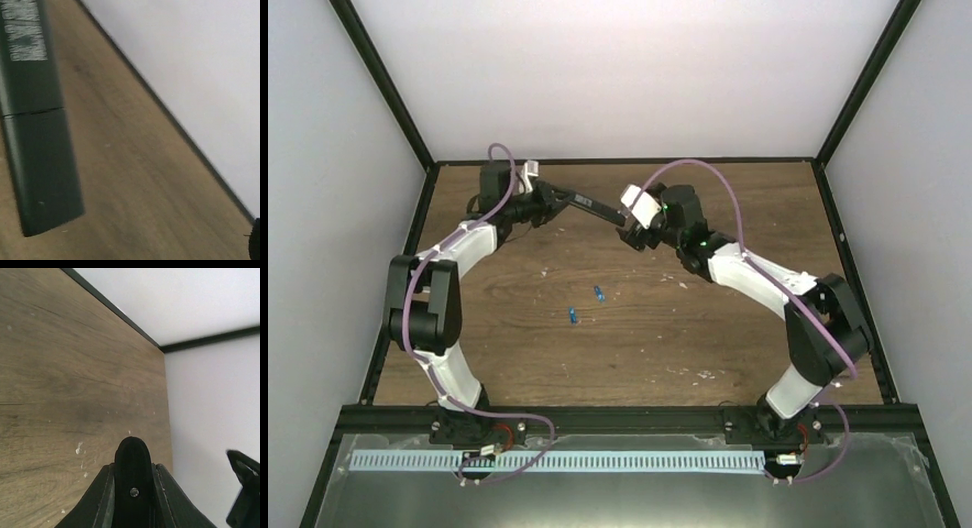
Along the gripper's pointing direction, would the white label @ (23, 23) lie beyond a 60 millimeters advance?
yes
Relative to the hand, does the white label @ (23, 23) fall on the left or right?
left
